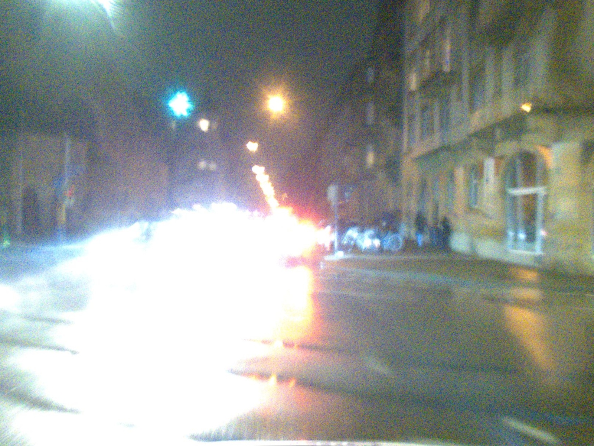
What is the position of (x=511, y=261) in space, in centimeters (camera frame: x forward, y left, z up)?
(2022, -724, -125)

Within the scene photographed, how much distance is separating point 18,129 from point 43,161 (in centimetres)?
268

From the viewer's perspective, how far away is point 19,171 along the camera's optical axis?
1631 inches

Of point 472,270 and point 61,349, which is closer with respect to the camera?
point 61,349

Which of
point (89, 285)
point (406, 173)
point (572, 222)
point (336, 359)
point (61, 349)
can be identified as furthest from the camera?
point (406, 173)

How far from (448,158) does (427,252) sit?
207 inches

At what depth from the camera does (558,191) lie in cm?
1792

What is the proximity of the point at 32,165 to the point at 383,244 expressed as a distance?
27058 mm

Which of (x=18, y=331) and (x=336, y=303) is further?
(x=336, y=303)

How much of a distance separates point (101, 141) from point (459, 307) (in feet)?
180

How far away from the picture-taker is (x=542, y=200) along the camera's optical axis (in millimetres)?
19658

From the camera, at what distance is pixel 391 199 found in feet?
146

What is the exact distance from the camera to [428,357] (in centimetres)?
656

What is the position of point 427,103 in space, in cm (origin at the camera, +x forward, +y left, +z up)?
(3416, -746, 652)

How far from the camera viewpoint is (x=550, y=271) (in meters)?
17.9

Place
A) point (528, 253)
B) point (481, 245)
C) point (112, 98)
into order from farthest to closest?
1. point (112, 98)
2. point (481, 245)
3. point (528, 253)

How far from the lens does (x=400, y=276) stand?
1791 cm

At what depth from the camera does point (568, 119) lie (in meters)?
17.7

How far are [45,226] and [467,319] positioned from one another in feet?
134

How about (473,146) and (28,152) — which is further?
(28,152)

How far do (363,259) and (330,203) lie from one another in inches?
150

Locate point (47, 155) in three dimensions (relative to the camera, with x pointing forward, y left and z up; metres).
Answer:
(43.85, 18.20, 4.68)

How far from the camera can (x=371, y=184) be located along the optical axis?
173 feet
